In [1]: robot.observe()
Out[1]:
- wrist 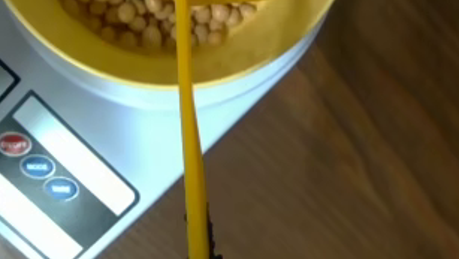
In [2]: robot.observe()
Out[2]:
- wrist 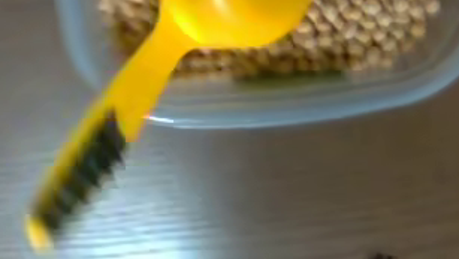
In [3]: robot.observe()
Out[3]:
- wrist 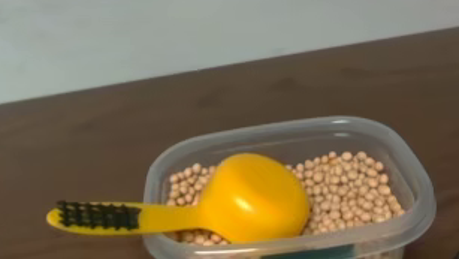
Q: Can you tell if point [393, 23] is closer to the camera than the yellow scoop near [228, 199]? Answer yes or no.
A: no
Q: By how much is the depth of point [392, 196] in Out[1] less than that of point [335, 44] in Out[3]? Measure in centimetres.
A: 35 cm
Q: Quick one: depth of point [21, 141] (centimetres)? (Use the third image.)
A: 52 cm
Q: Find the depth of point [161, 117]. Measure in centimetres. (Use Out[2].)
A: 19 cm
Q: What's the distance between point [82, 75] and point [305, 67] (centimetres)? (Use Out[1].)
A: 11 cm
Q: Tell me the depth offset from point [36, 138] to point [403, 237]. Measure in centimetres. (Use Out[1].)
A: 6 cm
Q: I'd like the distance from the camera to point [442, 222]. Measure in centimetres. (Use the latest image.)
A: 33 cm
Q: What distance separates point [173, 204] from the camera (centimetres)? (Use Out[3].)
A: 29 cm
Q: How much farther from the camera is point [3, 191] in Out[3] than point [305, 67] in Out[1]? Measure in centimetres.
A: 20 cm
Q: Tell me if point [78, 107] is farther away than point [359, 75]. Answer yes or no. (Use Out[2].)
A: yes
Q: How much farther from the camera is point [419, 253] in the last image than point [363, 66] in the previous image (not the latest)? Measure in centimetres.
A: 10 cm
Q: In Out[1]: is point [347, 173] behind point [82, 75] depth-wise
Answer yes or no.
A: yes
